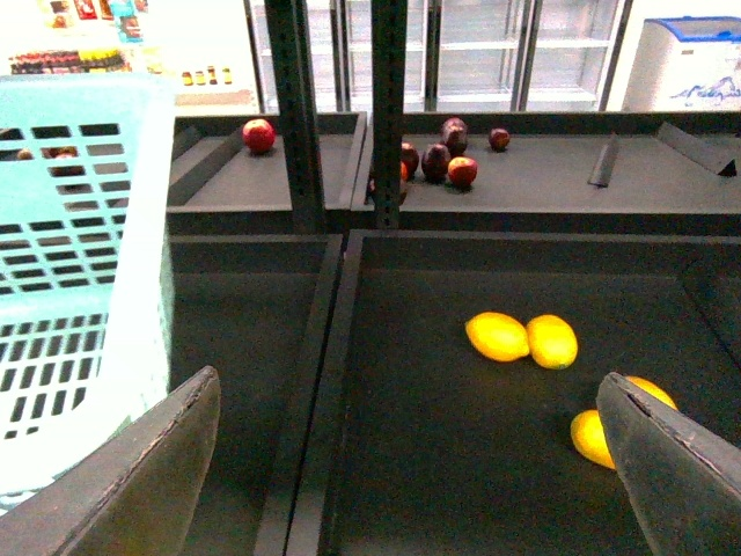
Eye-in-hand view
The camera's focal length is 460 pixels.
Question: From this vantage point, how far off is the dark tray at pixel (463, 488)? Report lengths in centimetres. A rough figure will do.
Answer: about 51 centimetres

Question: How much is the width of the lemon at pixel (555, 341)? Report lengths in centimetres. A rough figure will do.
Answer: about 6 centimetres

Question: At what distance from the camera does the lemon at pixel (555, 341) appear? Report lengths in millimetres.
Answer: about 642 millimetres

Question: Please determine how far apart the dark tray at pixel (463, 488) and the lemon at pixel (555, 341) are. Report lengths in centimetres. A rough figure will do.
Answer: about 25 centimetres

